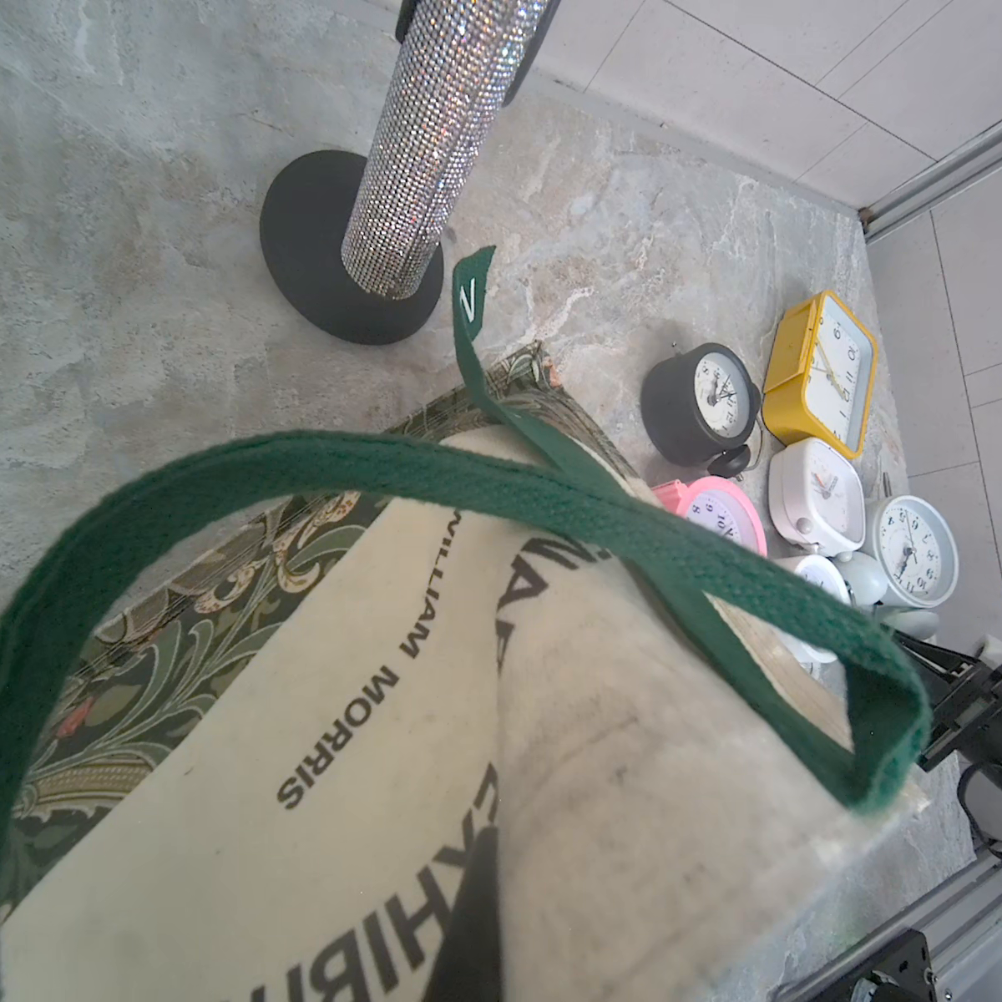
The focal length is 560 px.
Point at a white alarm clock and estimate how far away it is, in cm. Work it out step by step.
Location: (813, 485)
Edge pixels: (809, 437), (821, 554)
Size in pixels = √((821 - 809)² + (554 - 437)²) = 118 px
Physical size ≈ 10.3 cm
Depth = focal length × physical size / size in pixels = 560 × 10.3 / 118 = 48.9 cm
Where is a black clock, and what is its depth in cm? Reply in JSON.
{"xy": [702, 398], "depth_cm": 45.0}
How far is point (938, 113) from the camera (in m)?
0.567
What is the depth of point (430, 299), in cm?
36.4
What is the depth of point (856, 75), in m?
0.517
